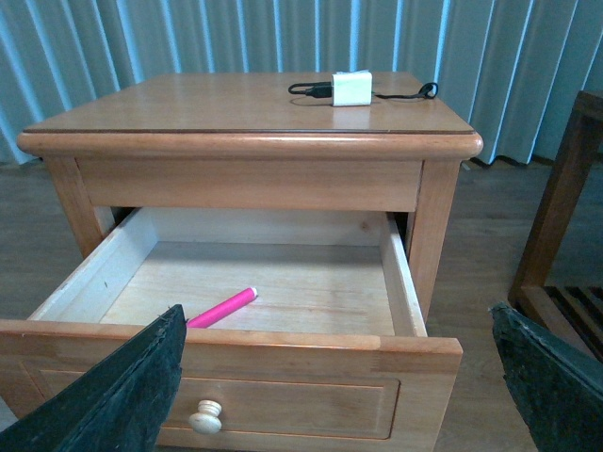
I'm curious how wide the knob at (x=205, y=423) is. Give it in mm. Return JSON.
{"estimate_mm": 21}
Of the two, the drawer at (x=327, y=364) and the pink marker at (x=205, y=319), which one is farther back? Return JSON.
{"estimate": "pink marker"}
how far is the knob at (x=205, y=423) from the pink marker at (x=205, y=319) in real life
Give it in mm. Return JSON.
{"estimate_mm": 139}
